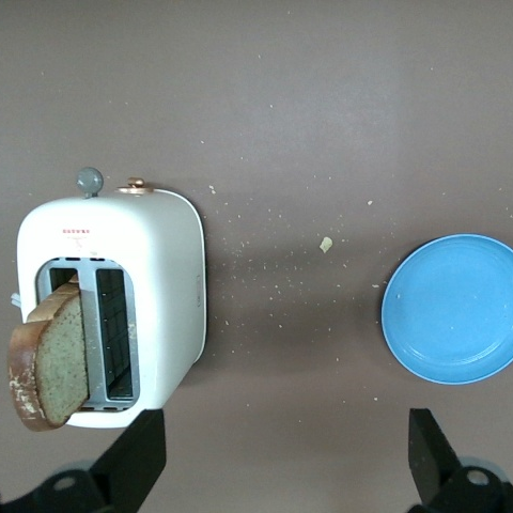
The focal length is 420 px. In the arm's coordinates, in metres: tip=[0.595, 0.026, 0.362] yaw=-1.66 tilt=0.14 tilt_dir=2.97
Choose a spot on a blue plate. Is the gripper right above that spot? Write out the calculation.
Blue plate: pixel (462, 299)
Going straight down, the gripper lands at: (309, 244)
Error right in the picture ≈ 0.197 m
Error up in the picture ≈ -0.076 m
Picture right, in the arm's axes = (cos(yaw), sin(yaw)) = (cos(-1.66), sin(-1.66)) = (-0.089, -0.996)
Picture up, in the arm's axes = (-sin(yaw), cos(yaw)) = (0.996, -0.089)
Move = error right · picture right + error up · picture up = 0.197 · (-0.089, -0.996) + (-0.076) · (0.996, -0.089) = (-0.093, -0.189) m
New position = tip + move = (0.595, 0.026) + (-0.093, -0.189) = (0.502, -0.163) m
Distance to move = √((-0.093)² + (-0.189)²) = 0.211 m
Lined up (within 0.02 m)? 0.211 ≥ 0.02, so no
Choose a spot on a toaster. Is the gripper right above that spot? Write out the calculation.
Toaster: pixel (131, 243)
Going straight down, the gripper lands at: (309, 244)
Error right in the picture ≈ -0.152 m
Error up in the picture ≈ 0.035 m
Picture right, in the arm's axes = (cos(yaw), sin(yaw)) = (cos(-1.66), sin(-1.66)) = (-0.089, -0.996)
Picture up, in the arm's axes = (-sin(yaw), cos(yaw)) = (0.996, -0.089)
Move = error right · picture right + error up · picture up = -0.152 · (-0.089, -0.996) + 0.035 · (0.996, -0.089) = (0.048, 0.148) m
New position = tip + move = (0.595, 0.026) + (0.048, 0.148) = (0.643, 0.174) m
Distance to move = √(0.048² + 0.148²) = 0.156 m
Lined up (within 0.02 m)? 0.156 ≥ 0.02, so no
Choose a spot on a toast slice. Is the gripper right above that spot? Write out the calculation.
Toast slice: pixel (46, 360)
Going straight down, the gripper lands at: (309, 244)
Error right in the picture ≈ -0.204 m
Error up in the picture ≈ -0.048 m
Picture right, in the arm's axes = (cos(yaw), sin(yaw)) = (cos(-1.66), sin(-1.66)) = (-0.089, -0.996)
Picture up, in the arm's axes = (-sin(yaw), cos(yaw)) = (0.996, -0.089)
Move = error right · picture right + error up · picture up = -0.204 · (-0.089, -0.996) + (-0.048) · (0.996, -0.089) = (-0.030, 0.207) m
New position = tip + move = (0.595, 0.026) + (-0.030, 0.207) = (0.565, 0.233) m
Distance to move = √((-0.030)² + 0.207²) = 0.209 m
Lined up (within 0.02 m)? 0.209 ≥ 0.02, so no
